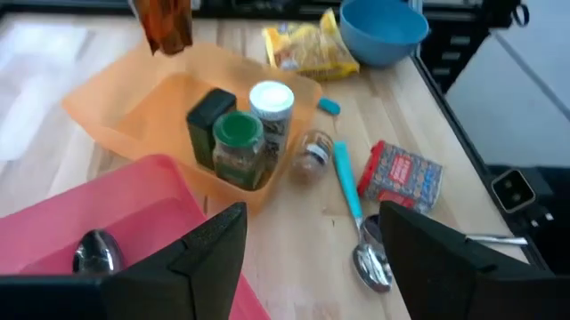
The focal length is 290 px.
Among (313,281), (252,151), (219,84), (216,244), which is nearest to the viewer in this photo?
(216,244)

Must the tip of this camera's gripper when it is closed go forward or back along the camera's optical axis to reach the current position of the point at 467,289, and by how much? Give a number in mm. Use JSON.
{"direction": "back", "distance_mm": 47}

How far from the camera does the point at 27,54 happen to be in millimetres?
449

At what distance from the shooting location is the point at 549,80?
6.765ft

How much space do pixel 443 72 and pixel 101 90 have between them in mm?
732

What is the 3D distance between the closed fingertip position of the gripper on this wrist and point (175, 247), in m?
0.055

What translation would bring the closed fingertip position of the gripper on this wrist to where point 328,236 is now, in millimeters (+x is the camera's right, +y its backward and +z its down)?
(36, -213, 63)

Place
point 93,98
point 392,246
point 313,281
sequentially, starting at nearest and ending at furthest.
1. point 392,246
2. point 313,281
3. point 93,98

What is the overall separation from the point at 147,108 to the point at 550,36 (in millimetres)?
3305

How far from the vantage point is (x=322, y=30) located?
46.8cm

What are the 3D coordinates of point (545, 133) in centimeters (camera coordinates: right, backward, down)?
(157.3, -173.8, -17.5)

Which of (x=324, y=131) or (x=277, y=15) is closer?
(x=324, y=131)

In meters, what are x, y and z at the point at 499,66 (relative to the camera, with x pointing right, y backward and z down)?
(1.567, -2.111, -0.714)

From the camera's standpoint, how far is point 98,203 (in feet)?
0.923

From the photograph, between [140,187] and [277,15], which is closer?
[140,187]

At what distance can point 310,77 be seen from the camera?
462 mm

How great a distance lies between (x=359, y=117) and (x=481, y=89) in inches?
77.22

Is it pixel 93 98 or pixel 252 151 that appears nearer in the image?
pixel 252 151

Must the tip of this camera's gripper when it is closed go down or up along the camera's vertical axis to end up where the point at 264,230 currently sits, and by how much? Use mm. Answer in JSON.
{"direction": "down", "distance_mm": 57}

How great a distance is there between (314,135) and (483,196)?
9.34 inches

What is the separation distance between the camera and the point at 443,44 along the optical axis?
0.654 m

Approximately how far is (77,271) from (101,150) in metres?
0.158

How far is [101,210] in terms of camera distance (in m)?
0.291

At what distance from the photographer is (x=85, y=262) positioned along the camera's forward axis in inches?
10.16

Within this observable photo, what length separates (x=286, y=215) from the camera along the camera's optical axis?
1.091ft

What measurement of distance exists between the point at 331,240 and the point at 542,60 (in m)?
2.841

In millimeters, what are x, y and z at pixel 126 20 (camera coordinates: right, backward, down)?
(-297, -526, -261)
